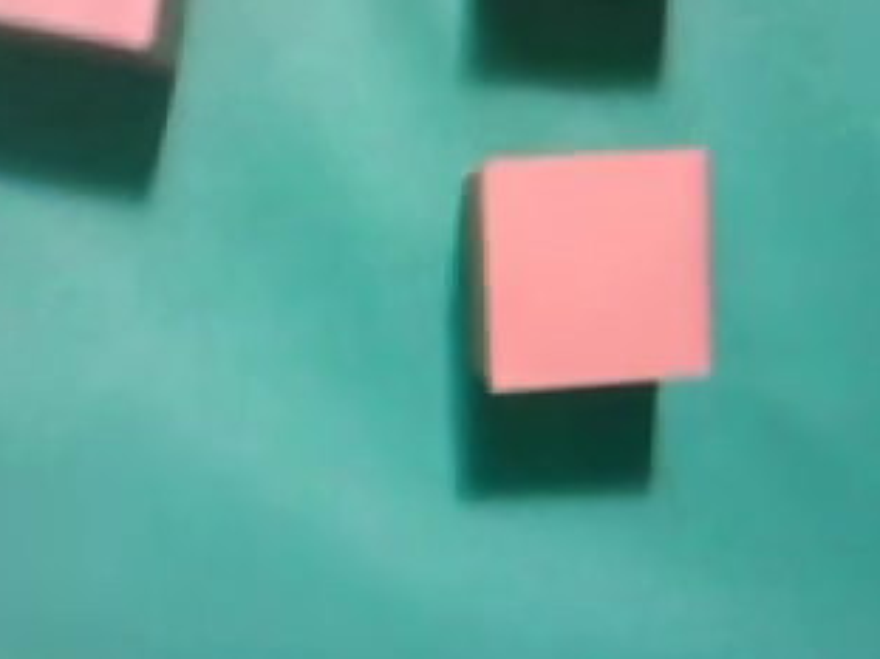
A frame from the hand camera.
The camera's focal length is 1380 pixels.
required jaw opening for the pink cube at x=587, y=244 (cm): 3.2
estimated depth of the pink cube at x=587, y=244 (cm): 18.6
